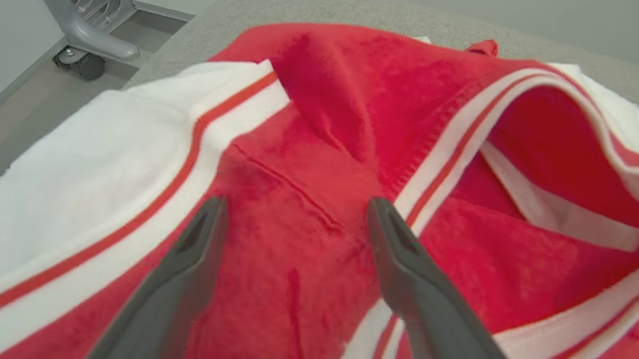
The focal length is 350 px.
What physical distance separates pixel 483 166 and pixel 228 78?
102 mm

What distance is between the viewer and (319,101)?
0.132 metres

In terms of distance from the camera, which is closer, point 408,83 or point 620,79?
point 408,83

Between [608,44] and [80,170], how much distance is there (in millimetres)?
661

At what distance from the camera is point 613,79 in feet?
0.790

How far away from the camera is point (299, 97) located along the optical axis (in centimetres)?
13.6

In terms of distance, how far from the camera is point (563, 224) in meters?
0.134

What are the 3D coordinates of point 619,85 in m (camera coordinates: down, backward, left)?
(-0.060, -0.237, -0.190)

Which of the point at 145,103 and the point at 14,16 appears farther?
the point at 14,16

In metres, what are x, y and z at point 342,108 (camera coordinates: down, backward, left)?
(-0.025, -0.128, -0.008)

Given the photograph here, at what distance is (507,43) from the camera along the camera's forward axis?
0.258 m

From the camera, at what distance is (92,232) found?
0.094 metres

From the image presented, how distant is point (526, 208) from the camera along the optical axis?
135 mm

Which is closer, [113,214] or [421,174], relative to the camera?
[113,214]

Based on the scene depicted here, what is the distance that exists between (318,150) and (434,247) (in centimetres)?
5.4

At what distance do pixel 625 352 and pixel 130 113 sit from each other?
190mm

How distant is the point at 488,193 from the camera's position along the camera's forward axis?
0.139 meters
